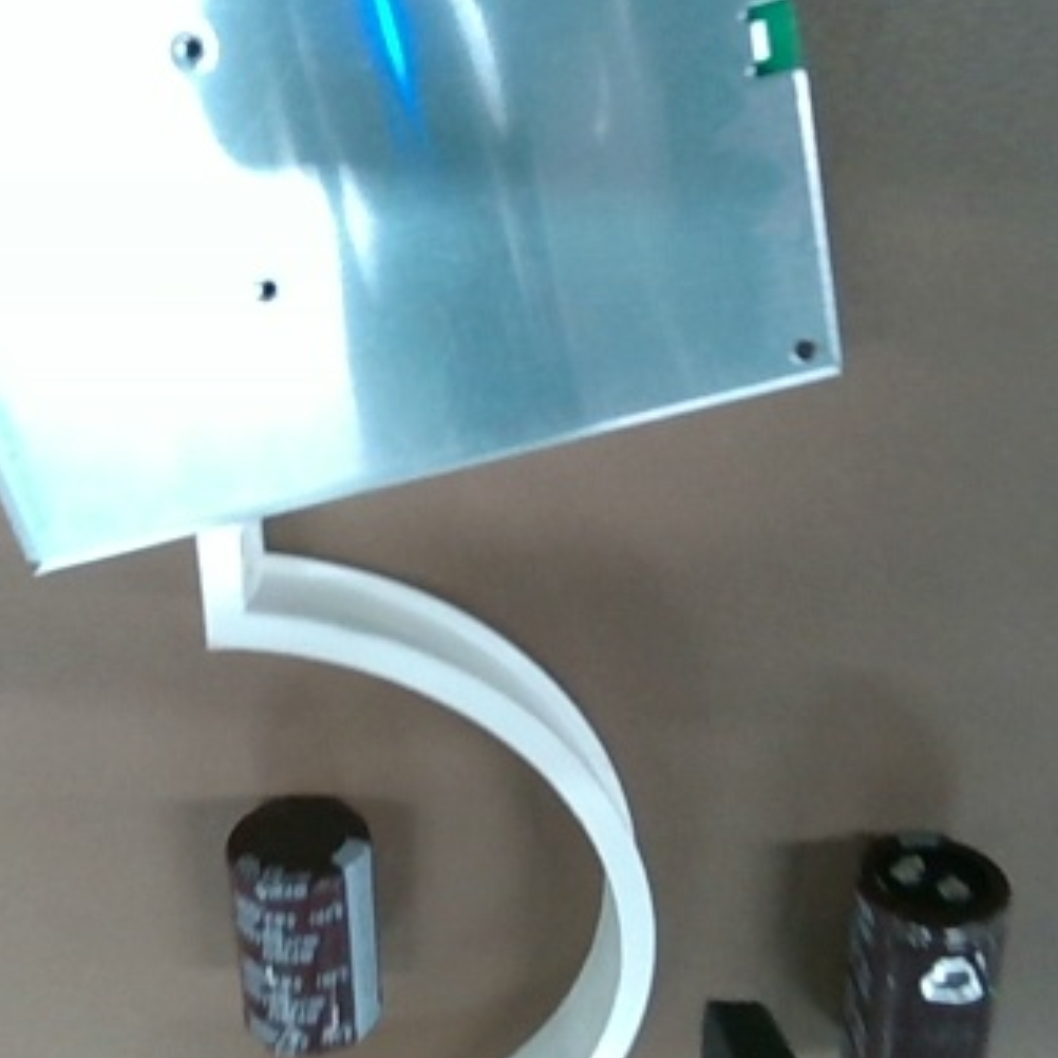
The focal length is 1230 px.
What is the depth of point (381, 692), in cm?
25.3
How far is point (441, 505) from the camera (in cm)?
23.4
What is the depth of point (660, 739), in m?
0.256
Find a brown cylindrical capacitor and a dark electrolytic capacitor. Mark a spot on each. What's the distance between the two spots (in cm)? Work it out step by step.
Brown cylindrical capacitor: at (302, 844), depth ≈ 24.8 cm
Dark electrolytic capacitor: at (929, 891), depth ≈ 25.0 cm
Offset in the image plane ≈ 12.8 cm
Depth offset = 25.0 - 24.8 = 0.2 cm
Total distance = √(offset in the image plane² + depth offset²) = √(12.8² + 0.2²) = 12.8 cm
